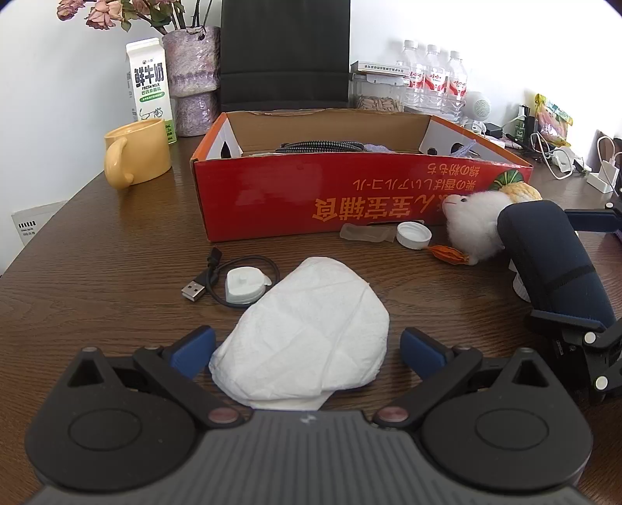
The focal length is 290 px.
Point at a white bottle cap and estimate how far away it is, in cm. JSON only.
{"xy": [245, 284], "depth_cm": 18.0}
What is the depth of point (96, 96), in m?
0.520
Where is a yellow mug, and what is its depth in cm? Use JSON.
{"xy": [137, 156], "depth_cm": 32.1}
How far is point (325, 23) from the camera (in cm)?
41.9
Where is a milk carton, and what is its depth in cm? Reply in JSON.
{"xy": [147, 79], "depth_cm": 40.6}
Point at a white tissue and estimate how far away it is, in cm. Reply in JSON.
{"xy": [314, 337], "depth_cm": 14.0}
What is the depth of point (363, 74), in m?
0.474
